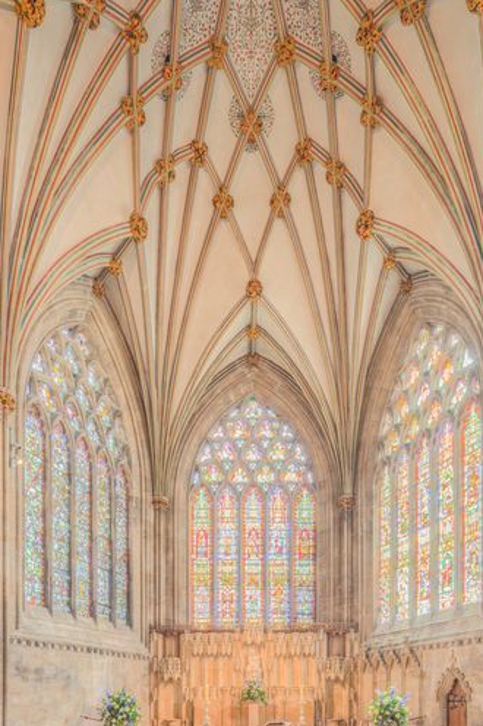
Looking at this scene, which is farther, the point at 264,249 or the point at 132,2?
the point at 264,249

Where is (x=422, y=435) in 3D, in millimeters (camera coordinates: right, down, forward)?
(4854, 1946, 23212)

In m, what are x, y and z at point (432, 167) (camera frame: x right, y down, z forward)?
(4.08, -4.17, 18.47)

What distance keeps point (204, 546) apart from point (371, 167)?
13463mm

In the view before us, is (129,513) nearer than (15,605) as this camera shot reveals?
No

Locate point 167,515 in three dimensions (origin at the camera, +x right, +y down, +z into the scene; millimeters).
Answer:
(-2303, 4771, 27044)

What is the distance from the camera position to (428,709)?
2096 centimetres

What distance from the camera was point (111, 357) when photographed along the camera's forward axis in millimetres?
25118

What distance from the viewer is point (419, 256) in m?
20.8

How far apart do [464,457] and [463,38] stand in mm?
9642

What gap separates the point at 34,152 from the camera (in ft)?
58.5

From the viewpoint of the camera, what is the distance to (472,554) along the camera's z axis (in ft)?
65.3

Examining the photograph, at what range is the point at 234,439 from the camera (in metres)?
28.5

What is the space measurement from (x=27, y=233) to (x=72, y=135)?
89.4 inches

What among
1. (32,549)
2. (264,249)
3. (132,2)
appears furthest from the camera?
(264,249)

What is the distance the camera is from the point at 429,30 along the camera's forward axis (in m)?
16.7

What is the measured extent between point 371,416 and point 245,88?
1039 cm

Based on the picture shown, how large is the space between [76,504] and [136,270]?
649cm

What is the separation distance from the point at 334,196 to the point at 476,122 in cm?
571

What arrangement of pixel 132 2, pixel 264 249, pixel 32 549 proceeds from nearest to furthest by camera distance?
pixel 132 2
pixel 32 549
pixel 264 249

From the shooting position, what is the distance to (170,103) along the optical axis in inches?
787

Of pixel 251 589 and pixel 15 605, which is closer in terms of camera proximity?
pixel 15 605

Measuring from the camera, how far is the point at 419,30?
16.7 meters
